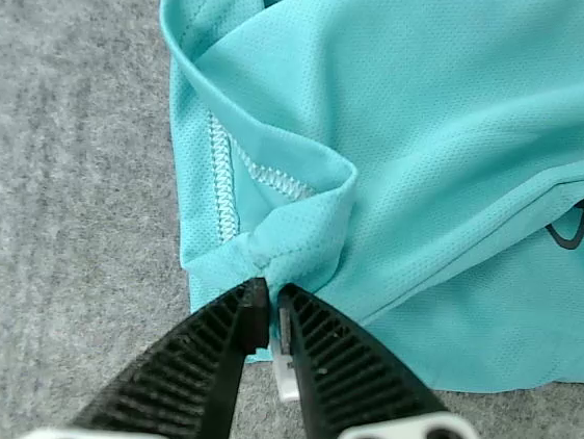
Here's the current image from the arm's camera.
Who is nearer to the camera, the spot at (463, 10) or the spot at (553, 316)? The spot at (463, 10)
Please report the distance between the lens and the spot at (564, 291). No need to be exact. 16 centimetres
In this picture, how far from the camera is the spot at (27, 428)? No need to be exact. 18 centimetres
